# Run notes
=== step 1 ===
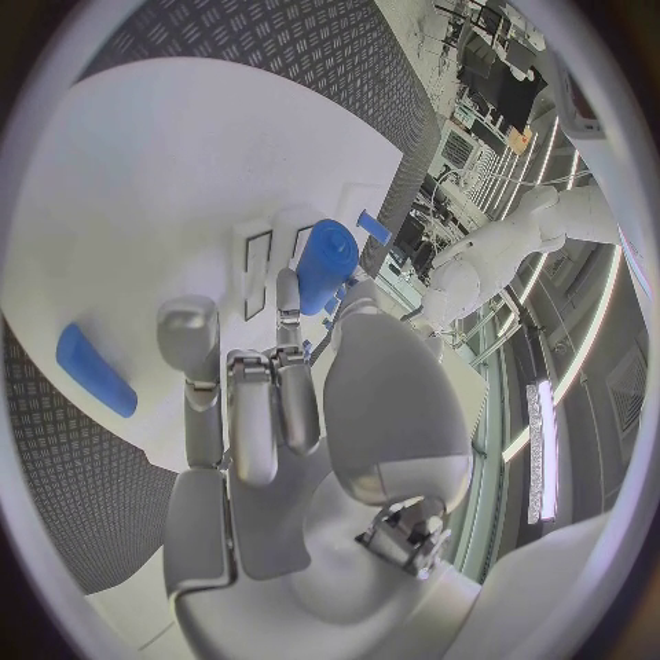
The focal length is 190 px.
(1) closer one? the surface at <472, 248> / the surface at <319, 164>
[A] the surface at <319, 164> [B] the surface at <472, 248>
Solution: [A] the surface at <319, 164>
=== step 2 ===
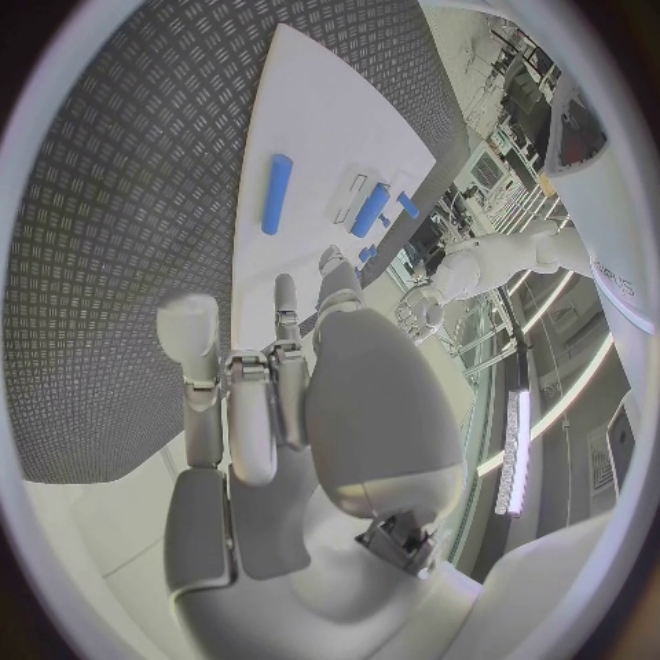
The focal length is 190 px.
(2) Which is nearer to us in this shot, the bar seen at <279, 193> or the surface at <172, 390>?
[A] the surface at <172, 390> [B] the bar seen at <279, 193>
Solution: [B] the bar seen at <279, 193>
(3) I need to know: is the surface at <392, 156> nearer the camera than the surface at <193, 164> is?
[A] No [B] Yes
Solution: [A] No
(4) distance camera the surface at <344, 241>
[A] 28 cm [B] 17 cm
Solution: [A] 28 cm
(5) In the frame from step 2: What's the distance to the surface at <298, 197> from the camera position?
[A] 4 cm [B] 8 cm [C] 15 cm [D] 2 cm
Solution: [C] 15 cm
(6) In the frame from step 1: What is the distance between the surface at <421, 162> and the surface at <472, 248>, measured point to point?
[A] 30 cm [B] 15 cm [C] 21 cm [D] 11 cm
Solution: [C] 21 cm
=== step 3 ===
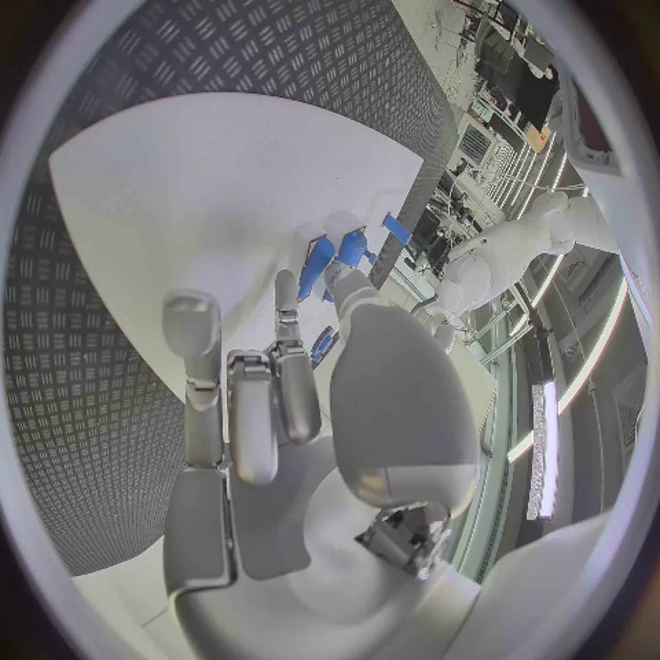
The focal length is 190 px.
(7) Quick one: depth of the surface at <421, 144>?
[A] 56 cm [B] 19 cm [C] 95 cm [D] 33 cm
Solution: [B] 19 cm
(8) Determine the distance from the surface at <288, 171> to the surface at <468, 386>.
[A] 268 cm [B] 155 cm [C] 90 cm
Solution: [B] 155 cm
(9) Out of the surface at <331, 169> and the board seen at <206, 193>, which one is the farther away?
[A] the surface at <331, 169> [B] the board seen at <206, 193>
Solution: [A] the surface at <331, 169>
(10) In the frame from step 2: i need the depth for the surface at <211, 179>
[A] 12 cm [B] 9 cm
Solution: [B] 9 cm
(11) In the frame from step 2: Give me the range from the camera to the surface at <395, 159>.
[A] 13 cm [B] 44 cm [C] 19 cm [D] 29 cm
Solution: [C] 19 cm
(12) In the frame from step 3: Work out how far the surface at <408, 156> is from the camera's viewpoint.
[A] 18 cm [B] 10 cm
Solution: [A] 18 cm
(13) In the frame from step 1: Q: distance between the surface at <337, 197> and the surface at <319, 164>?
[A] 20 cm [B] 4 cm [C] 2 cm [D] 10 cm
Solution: [B] 4 cm
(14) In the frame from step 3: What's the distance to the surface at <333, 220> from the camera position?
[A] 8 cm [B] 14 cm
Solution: [B] 14 cm
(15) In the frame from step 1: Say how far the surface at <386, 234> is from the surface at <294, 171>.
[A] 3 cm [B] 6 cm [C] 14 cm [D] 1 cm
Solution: [C] 14 cm
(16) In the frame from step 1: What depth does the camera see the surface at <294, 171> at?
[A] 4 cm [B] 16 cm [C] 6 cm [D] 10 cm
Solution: [D] 10 cm
